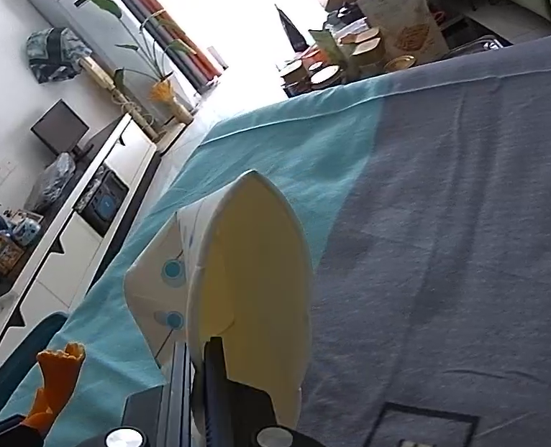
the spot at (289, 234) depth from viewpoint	146 millimetres
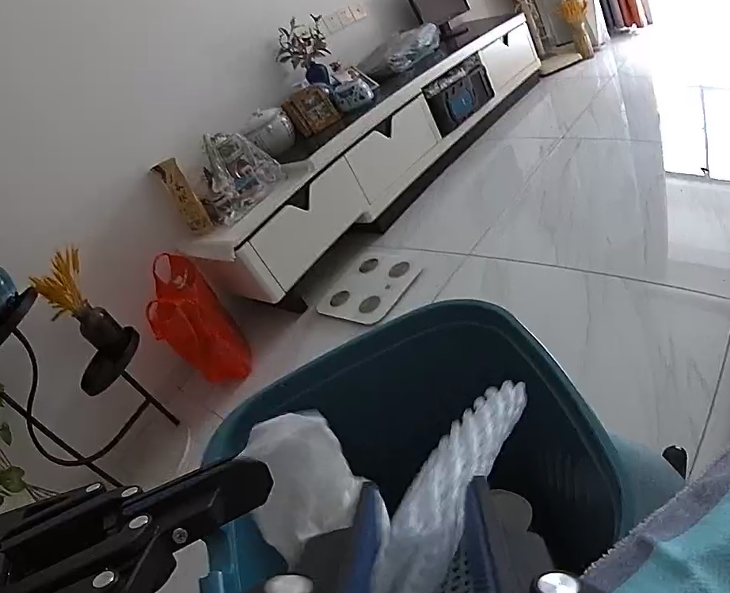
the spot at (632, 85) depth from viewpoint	1989 millimetres
